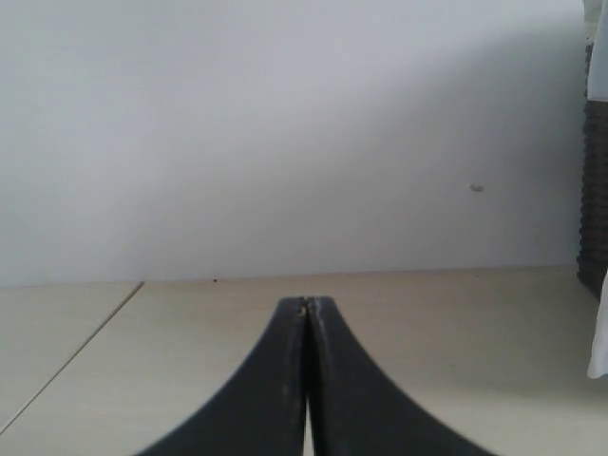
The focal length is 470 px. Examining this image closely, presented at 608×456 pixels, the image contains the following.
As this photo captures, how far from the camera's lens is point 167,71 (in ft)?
2.088

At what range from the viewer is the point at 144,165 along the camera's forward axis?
692 mm

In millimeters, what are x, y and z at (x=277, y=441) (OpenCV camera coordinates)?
(-3, 30, 61)

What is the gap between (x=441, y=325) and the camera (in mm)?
561

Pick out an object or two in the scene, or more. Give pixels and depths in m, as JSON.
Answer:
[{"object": "table", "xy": [455, 323], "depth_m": 0.562}]

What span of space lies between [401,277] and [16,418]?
0.499 metres

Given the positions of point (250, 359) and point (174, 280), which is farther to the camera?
point (174, 280)

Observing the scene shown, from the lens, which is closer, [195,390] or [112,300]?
[195,390]

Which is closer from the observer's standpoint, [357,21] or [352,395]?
[352,395]

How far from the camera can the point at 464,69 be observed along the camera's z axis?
1.956 ft

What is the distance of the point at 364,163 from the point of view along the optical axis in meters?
0.656

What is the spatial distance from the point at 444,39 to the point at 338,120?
0.536ft

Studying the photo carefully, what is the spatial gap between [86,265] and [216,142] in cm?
31.3

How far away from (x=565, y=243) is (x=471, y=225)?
5.19 inches

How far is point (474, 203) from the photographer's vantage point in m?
0.660

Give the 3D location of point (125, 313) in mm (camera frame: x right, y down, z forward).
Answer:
(-252, 153, 674)

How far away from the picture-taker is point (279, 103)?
2.086 ft

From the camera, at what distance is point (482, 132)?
623mm
